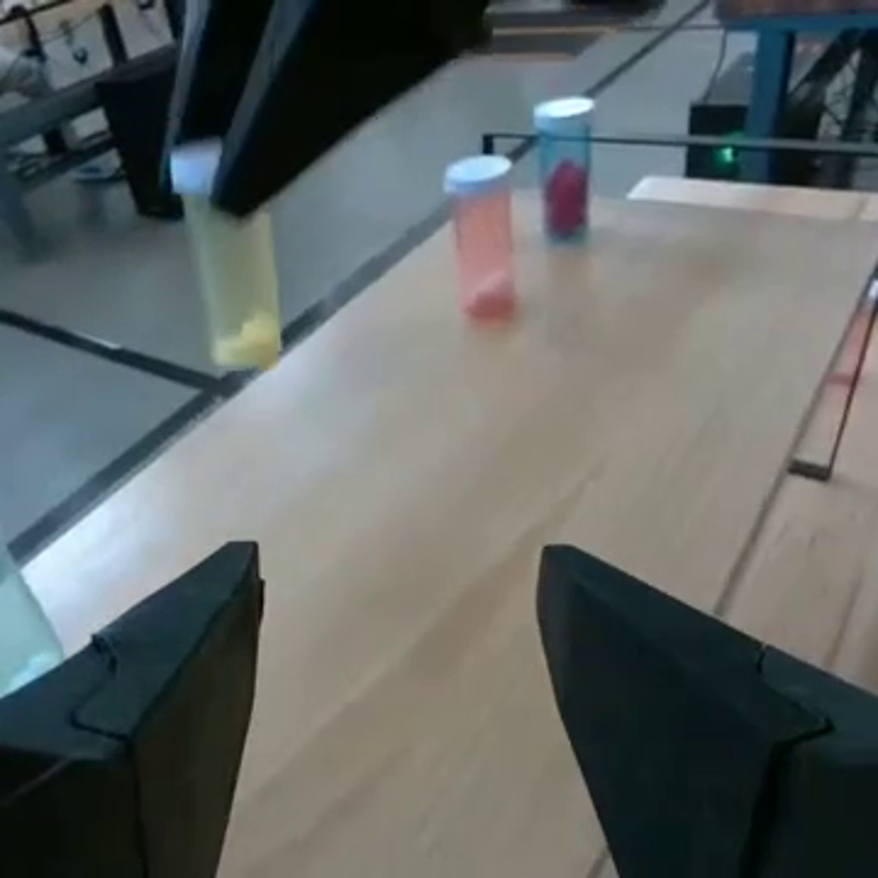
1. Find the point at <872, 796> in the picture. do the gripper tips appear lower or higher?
Higher
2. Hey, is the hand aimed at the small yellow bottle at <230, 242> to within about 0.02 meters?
No
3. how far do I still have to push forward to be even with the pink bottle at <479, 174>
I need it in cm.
22.9 centimeters
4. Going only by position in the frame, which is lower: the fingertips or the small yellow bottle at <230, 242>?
The fingertips
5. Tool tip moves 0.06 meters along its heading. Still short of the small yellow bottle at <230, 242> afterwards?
Yes
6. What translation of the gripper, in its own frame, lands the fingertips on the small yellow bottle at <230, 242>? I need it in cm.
Left by 4.1 centimeters, up by 3.3 centimeters, forward by 12.8 centimeters
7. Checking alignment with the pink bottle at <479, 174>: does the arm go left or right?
Right
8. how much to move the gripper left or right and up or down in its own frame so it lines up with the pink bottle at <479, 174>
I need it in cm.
Right by 4.3 centimeters, up by 5.0 centimeters
